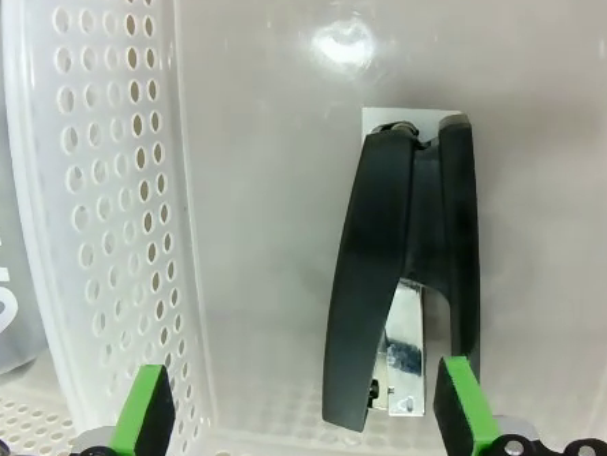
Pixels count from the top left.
- 3D distance between the point at 554,78 and the point at 231,262: 144 mm.
- the point at 231,262 camera distance: 201 mm.
- the point at 8,324 depth value: 204 mm.
- the point at 265,133 z distance from camera: 182 mm.
- the point at 554,78 depth from viewpoint: 153 mm.
